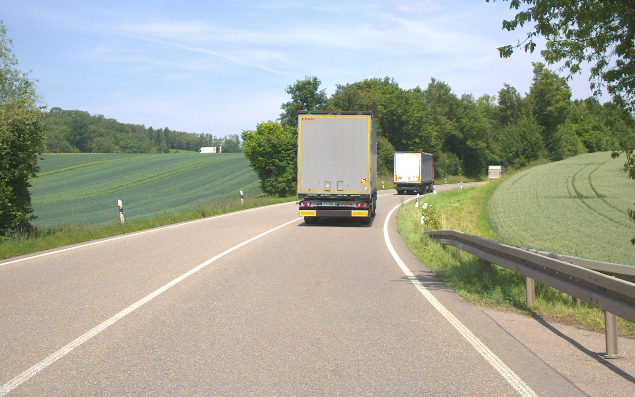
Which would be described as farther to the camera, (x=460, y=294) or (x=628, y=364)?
(x=460, y=294)

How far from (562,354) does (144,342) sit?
12.7 feet

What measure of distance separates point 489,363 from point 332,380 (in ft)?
5.29

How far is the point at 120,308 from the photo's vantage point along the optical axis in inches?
534

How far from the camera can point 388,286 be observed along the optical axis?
16.9 metres

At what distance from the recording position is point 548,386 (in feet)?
28.1

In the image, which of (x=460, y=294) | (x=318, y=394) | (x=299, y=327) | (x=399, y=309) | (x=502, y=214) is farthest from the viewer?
(x=502, y=214)

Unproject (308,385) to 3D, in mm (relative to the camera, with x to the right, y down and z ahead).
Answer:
(-55, 1422, 8486)

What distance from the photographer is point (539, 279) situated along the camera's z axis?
13152 mm

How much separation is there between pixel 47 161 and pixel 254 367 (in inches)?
1225

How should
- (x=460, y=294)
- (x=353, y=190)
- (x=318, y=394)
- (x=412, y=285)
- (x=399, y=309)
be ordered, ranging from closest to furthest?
(x=318, y=394) < (x=399, y=309) < (x=460, y=294) < (x=412, y=285) < (x=353, y=190)

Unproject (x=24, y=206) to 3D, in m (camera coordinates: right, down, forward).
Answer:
(-9.91, 0.41, 38.64)

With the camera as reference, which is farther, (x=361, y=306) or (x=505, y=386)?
(x=361, y=306)

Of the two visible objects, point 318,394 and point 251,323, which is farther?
point 251,323

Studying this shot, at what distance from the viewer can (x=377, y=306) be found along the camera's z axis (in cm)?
1415

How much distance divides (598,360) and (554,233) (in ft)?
163

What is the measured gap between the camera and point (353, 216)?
129ft

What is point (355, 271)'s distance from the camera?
1982 centimetres

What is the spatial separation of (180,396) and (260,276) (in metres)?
10.3

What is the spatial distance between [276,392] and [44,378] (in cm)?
183

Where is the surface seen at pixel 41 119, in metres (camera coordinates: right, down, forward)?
(-9.63, -2.62, 39.86)

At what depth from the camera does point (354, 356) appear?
10.0m

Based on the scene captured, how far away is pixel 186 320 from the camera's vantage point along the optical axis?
12.4 meters
